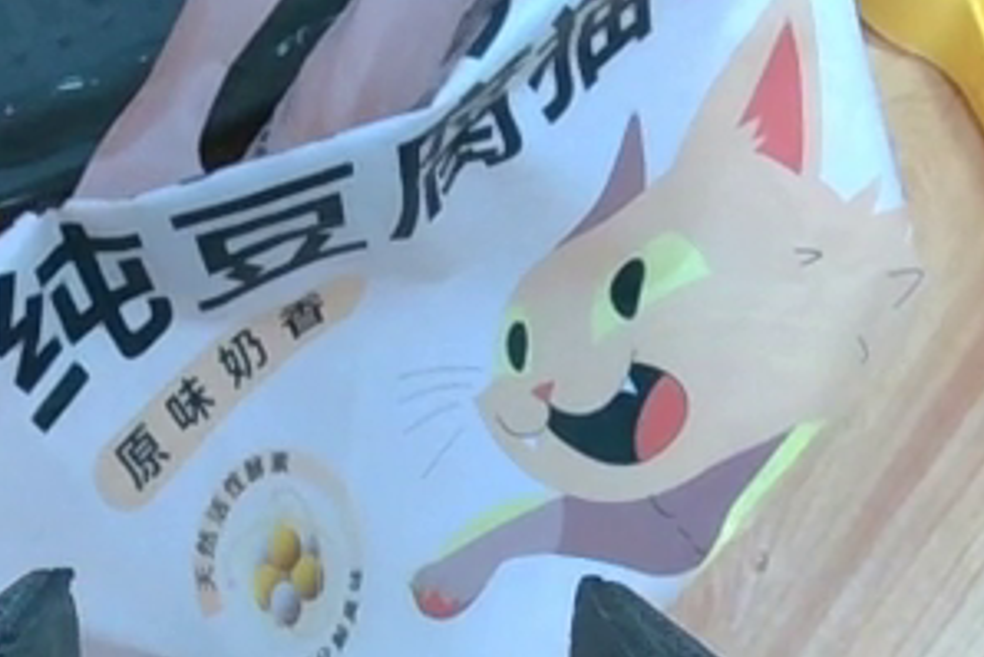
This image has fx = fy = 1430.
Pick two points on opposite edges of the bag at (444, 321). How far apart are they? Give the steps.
Real size ≈ 14.6 cm
Endpoints: (163, 61), (701, 559)
Apparent size = √((701 - 163)² + (559 - 61)²) = 733 px
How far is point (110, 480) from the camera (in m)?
0.212
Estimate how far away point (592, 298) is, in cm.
26.1
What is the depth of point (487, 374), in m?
0.254
